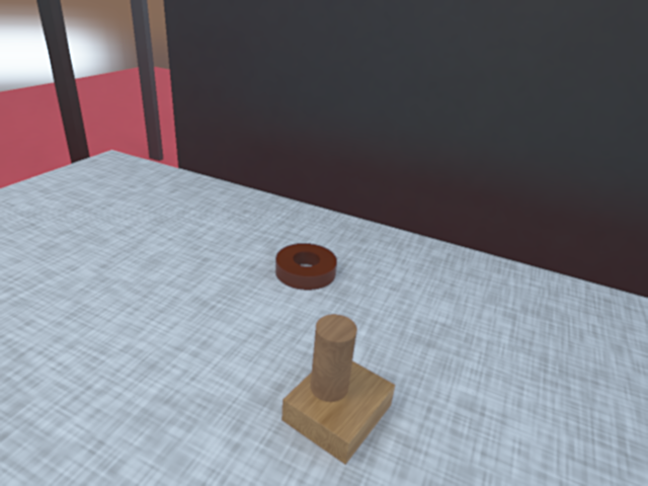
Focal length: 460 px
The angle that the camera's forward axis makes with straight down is 59 degrees.
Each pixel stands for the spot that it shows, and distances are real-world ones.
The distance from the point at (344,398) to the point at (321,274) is 6.9 inches.
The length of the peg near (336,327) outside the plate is 2.4 inches.
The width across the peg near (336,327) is 1.2 inches.
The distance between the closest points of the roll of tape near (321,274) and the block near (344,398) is 4.7 inches.
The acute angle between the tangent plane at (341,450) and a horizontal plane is 90 degrees.
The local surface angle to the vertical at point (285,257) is 90 degrees.
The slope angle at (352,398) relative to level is 1 degree.
